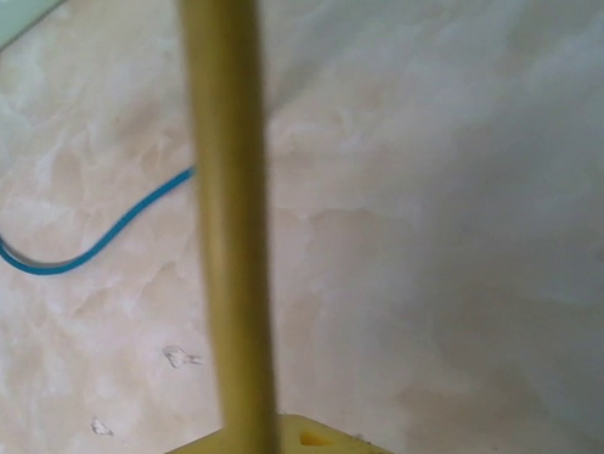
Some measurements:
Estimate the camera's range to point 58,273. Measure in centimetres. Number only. 18.7
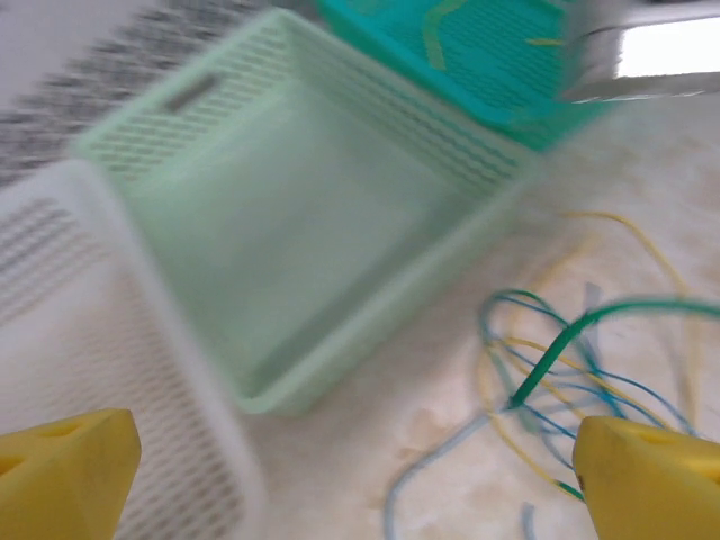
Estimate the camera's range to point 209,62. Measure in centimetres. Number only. 45.8
